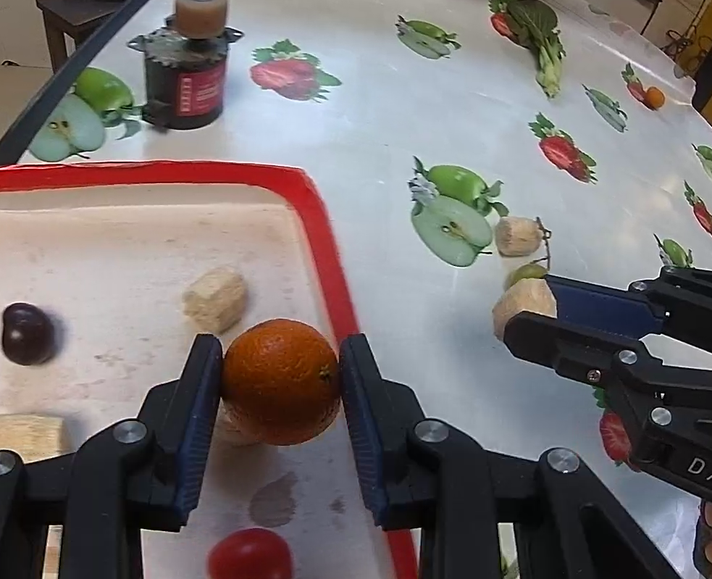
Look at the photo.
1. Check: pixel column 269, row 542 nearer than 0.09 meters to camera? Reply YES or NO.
NO.
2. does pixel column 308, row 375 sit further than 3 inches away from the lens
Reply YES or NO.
YES.
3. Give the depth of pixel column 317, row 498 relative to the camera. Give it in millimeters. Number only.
185
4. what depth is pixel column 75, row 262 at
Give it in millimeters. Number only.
192
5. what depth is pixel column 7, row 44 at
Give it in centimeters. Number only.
113.1
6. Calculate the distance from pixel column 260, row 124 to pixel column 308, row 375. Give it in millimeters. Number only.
235
